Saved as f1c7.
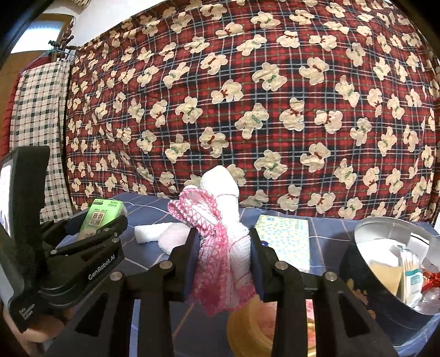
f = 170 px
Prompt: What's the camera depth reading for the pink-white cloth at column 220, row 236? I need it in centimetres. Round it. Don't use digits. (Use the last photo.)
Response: Eleven centimetres

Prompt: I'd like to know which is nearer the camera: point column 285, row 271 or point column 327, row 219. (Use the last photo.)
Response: Point column 285, row 271

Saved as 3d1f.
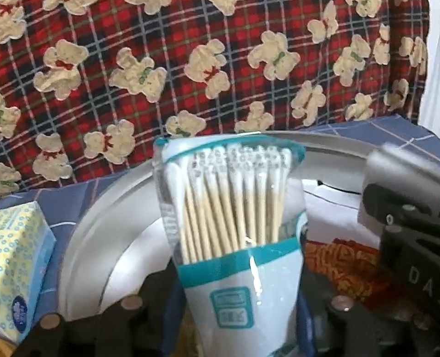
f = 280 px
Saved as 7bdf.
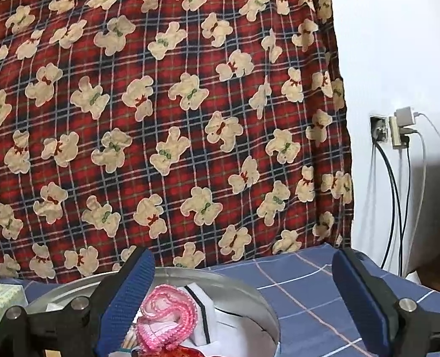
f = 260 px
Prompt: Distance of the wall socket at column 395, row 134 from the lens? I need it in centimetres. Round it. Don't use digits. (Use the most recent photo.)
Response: Sixty-one centimetres

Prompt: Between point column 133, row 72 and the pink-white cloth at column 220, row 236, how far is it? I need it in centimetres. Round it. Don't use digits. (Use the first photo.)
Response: Fifty-eight centimetres

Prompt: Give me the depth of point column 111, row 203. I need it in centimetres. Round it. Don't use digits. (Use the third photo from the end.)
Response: Eighteen centimetres

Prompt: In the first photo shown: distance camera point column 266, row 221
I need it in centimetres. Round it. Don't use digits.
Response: Twenty-seven centimetres

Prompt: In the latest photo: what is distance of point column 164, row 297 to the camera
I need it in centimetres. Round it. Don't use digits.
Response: Twenty-one centimetres

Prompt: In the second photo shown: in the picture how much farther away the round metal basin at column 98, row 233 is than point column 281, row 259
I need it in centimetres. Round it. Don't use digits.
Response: Ten centimetres

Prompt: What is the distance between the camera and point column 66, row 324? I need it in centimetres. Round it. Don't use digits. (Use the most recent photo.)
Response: Six centimetres

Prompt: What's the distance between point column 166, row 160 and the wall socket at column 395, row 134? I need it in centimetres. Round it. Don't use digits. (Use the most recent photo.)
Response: Sixty-two centimetres

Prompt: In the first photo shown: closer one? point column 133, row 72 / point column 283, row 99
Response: Point column 283, row 99

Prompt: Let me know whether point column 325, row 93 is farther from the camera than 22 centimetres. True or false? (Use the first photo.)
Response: True

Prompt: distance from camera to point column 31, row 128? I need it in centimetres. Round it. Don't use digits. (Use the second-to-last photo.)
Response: Thirty centimetres

